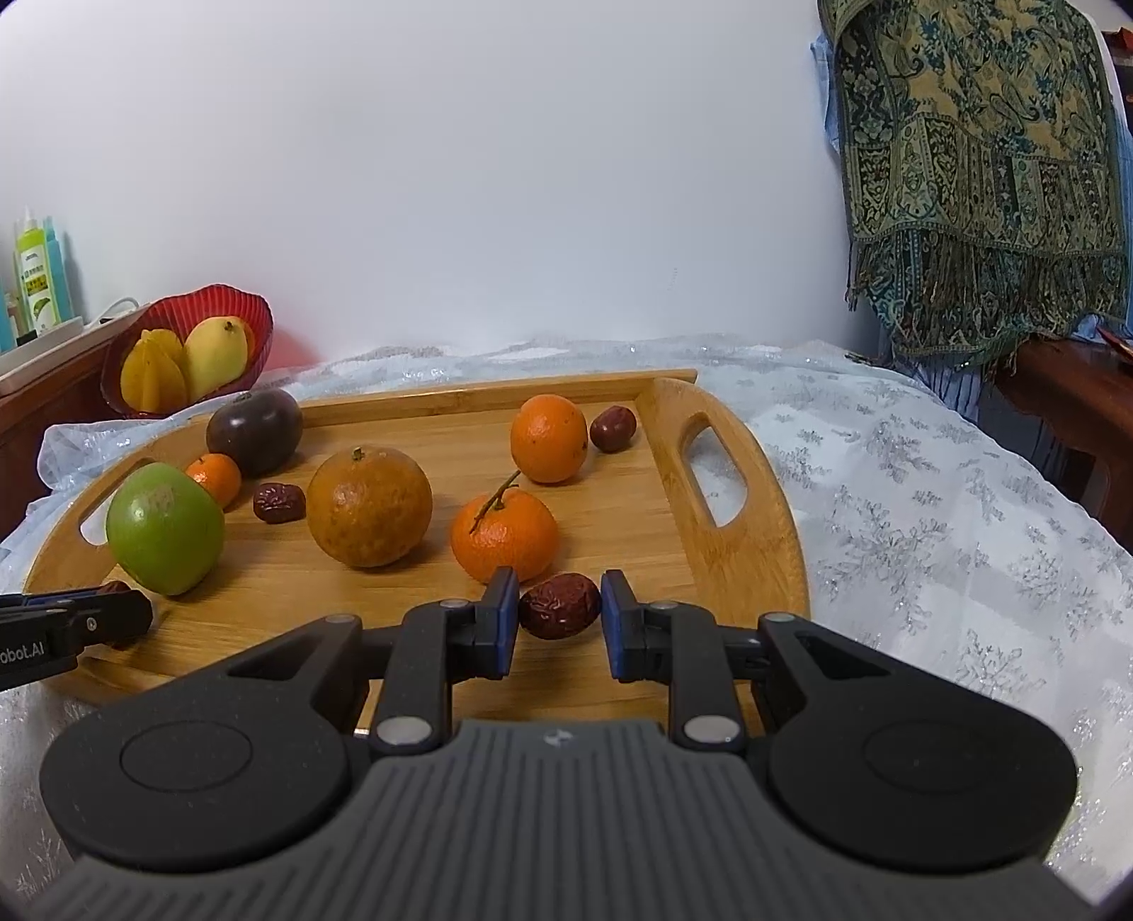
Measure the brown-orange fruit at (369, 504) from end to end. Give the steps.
True size ≈ 4.8 cm
Edges: (369, 446), (369, 567)
Size in pixels = 567 - 446 = 121 px
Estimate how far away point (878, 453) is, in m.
0.283
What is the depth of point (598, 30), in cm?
46.2
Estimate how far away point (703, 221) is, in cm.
57.6
